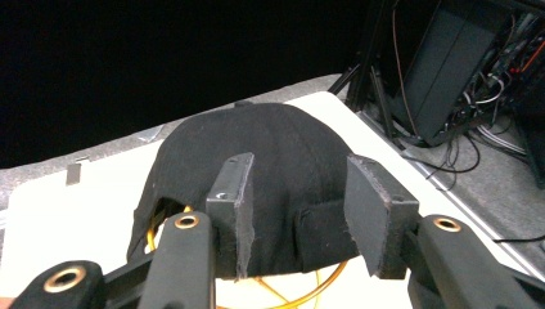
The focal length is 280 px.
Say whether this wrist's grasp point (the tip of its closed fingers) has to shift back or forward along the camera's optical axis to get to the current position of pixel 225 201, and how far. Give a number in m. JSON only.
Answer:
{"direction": "back", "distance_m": 0.039}

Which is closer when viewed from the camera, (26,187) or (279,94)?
(26,187)

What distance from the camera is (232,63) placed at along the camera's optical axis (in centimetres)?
122.0

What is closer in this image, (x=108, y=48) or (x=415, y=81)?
(x=108, y=48)

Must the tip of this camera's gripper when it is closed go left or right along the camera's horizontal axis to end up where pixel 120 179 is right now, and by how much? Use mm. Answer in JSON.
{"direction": "left", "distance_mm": 254}

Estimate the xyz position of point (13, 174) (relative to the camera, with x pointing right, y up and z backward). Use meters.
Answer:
(-0.994, -0.074, -1.068)

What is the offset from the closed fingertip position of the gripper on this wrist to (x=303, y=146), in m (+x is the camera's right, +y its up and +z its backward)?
(0.009, 0.013, -0.042)

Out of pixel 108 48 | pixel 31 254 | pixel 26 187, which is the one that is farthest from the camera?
pixel 108 48

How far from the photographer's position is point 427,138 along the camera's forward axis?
138.1cm

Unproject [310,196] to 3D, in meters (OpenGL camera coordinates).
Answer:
(0.020, -0.021, -0.143)

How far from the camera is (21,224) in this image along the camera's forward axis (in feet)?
1.293

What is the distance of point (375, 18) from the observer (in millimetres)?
1221

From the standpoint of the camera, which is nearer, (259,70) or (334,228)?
(334,228)

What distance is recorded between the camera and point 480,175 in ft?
4.365

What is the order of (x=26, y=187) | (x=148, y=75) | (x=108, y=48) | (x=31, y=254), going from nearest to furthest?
(x=31, y=254) < (x=26, y=187) < (x=108, y=48) < (x=148, y=75)

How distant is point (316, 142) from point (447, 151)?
1551 millimetres

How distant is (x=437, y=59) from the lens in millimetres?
1190

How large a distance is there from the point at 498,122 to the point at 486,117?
163 millimetres

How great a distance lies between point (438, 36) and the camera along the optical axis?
1146 millimetres

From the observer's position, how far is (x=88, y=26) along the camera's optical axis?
87.2cm

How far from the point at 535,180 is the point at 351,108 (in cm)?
92.5

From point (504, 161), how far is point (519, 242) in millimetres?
461

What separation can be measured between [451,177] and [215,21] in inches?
49.83

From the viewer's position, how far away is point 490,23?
3.181ft

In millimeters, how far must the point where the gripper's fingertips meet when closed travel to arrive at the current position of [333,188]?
46

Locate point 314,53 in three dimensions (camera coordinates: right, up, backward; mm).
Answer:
(217, 515, -1409)

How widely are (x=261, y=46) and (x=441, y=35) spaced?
0.748 meters
